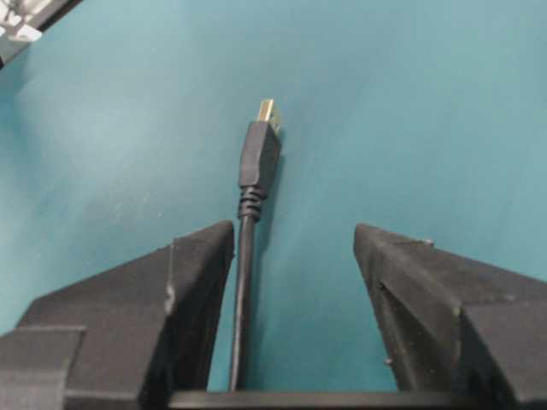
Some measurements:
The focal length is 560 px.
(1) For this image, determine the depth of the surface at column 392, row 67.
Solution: Its depth is about 9.7 inches.
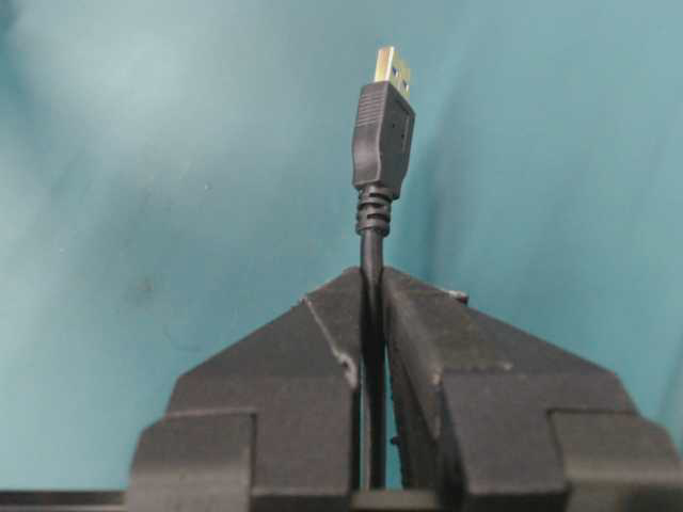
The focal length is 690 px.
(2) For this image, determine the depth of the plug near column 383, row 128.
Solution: Its depth is about 6.3 inches.
